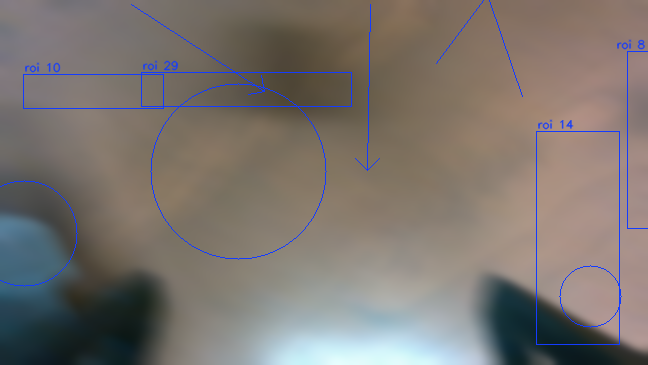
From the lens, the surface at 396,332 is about 0.293 metres away.
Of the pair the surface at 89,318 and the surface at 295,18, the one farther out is the surface at 295,18.
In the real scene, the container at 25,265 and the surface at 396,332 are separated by 0.351 metres, point to point.
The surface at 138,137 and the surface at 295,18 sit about 0.203 metres from each other.
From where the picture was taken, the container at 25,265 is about 0.304 metres away.
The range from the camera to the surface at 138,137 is 0.332 metres.
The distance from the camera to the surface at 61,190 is 0.329 metres.
